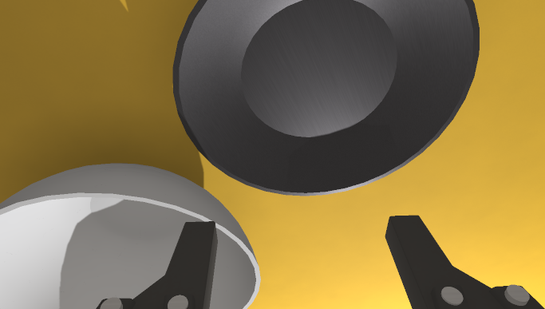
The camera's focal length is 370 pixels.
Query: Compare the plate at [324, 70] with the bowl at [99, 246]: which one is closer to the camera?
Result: The plate.
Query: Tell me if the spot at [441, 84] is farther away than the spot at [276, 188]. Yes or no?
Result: No.
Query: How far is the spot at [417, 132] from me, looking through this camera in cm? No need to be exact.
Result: Roughly 23 cm.
